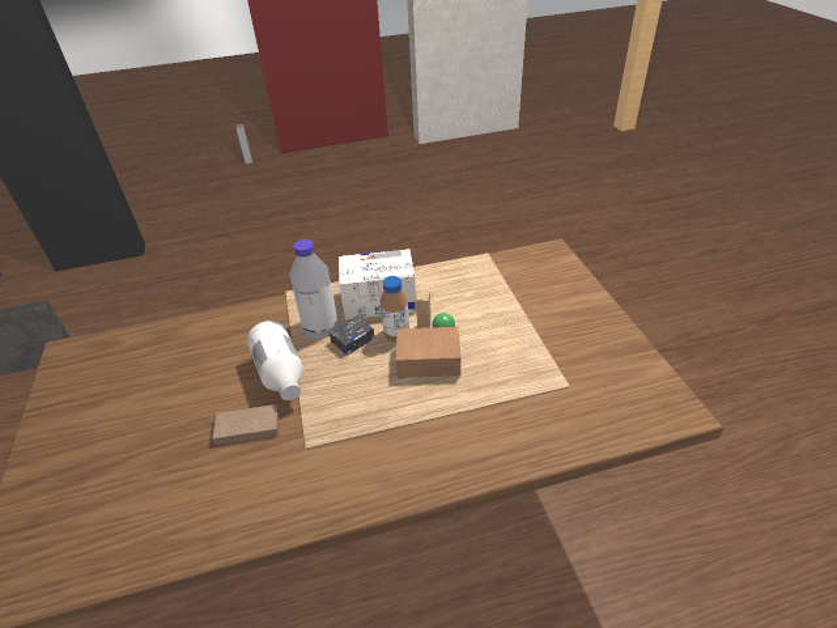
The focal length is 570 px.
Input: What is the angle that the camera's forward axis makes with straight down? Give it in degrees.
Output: 49
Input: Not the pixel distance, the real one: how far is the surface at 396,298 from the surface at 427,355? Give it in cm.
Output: 10
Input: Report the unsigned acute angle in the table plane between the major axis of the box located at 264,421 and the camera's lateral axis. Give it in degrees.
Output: 9
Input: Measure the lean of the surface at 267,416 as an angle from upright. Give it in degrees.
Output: 90
